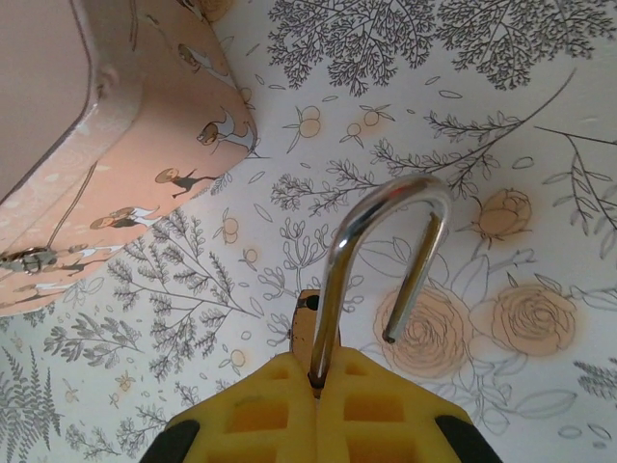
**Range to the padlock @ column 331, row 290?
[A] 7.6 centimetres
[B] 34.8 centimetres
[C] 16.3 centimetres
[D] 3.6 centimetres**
[A] 7.6 centimetres

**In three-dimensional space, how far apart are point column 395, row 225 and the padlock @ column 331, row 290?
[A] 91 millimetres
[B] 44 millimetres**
[A] 91 millimetres

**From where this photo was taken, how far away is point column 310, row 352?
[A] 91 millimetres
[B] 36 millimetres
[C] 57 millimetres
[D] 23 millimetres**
[A] 91 millimetres

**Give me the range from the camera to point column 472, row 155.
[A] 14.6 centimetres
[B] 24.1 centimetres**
[A] 14.6 centimetres

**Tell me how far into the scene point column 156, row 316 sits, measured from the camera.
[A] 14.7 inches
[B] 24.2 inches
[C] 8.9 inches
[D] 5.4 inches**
[C] 8.9 inches

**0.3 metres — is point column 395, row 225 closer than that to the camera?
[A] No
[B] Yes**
[B] Yes

